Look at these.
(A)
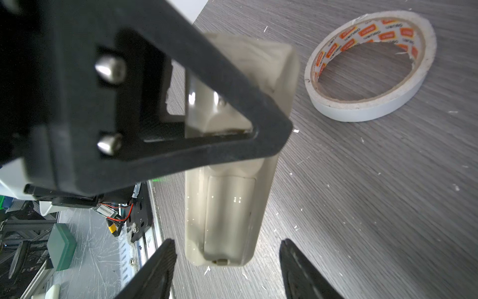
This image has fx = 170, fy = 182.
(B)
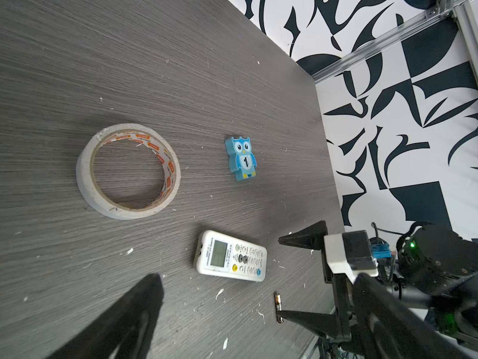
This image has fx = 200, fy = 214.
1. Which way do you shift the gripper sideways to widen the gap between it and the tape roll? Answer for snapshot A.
Left.
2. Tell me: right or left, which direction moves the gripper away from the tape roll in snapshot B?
Right.
